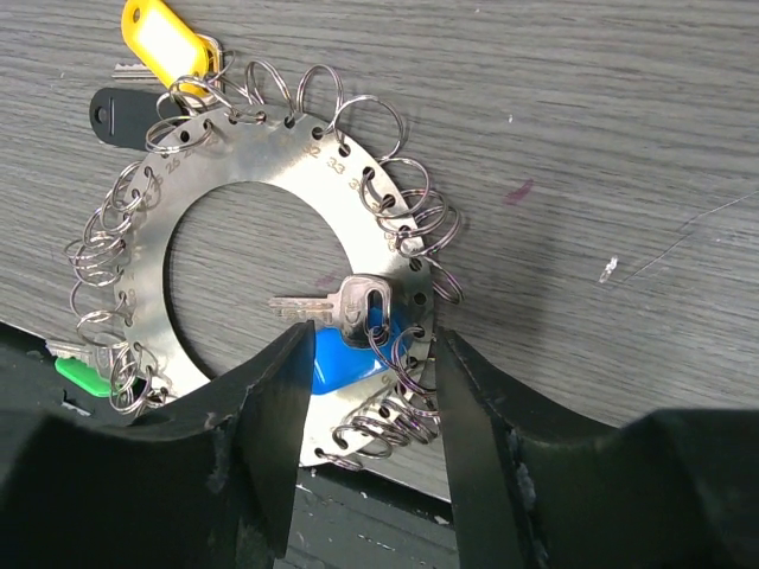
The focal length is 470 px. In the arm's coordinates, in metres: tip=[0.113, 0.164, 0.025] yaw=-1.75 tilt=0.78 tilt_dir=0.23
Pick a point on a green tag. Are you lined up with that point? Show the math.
Green tag: at (77, 372)
Going straight down, the gripper lands at: (372, 340)
Gap right in the picture ≈ -0.154 m
Gap up in the picture ≈ -0.036 m
Picture right, in the arm's axes = (cos(yaw), sin(yaw)) = (cos(-1.75), sin(-1.75)) = (-0.178, -0.984)
Picture up, in the arm's axes = (-sin(yaw), cos(yaw)) = (0.984, -0.178)
Move = gap right × picture right + gap up × picture up = -0.154 × (-0.178, -0.984) + (-0.036) × (0.984, -0.178) = (-0.008, 0.158) m
New position = tip + move = (0.113, 0.164) + (-0.008, 0.158) = (0.105, 0.322) m
Distance to move = √((-0.008)² + 0.158²) = 0.158 m
Lined up (within 0.02 m)? 0.158 ≥ 0.02, so no
